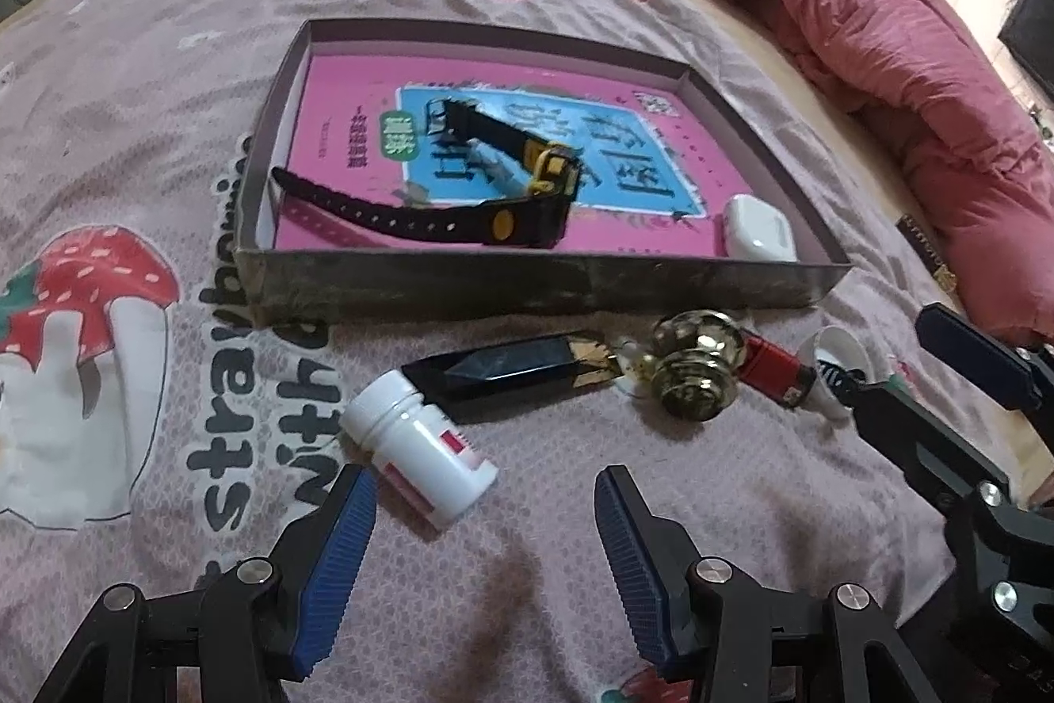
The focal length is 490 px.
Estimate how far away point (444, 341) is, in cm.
18.5
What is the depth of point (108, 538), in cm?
11.7
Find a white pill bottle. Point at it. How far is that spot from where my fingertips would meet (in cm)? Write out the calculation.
Where the fingertips would meet: pixel (489, 476), depth ~ 13.1 cm
White pill bottle: pixel (420, 450), depth ~ 13.7 cm
Forward = object depth - fingertip depth = 13.7 - 13.1 = 0.6 cm
Right of the fingertips ~ -2.0 cm
Down from the fingertips ~ -0.6 cm
Total distance = sqrt(forward**2 + right**2 + down**2) = sqrt(0.6**2 + (-2.0)**2 + (-0.6)**2) = 2.2 cm
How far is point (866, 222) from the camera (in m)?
0.32
